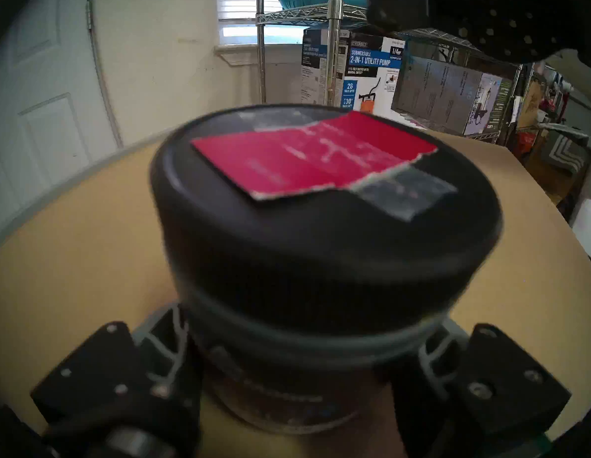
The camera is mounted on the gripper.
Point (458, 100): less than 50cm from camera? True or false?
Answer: False
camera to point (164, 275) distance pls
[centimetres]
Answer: Maybe 12.8cm.
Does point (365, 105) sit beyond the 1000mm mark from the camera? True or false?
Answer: False
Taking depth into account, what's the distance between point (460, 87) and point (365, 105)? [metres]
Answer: approx 0.659m
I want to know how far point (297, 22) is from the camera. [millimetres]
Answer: Roughly 662mm from the viewpoint.
